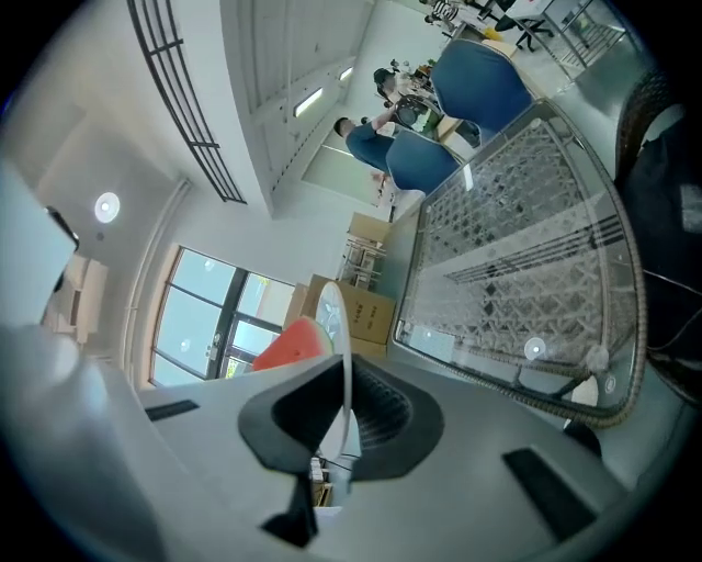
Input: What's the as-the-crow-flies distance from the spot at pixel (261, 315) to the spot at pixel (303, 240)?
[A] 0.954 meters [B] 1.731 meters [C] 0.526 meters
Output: B
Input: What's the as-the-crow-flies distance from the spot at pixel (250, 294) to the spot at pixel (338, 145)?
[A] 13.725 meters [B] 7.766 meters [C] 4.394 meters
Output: C
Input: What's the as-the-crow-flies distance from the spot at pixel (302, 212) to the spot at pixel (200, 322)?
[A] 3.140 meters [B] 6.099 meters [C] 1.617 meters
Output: A
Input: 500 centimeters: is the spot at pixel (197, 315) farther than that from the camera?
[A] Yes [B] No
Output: B
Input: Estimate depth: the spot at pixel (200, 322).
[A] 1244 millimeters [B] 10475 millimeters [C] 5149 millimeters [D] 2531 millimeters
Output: D
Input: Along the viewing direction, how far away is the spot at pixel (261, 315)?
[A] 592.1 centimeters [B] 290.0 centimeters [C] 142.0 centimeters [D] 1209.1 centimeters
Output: B
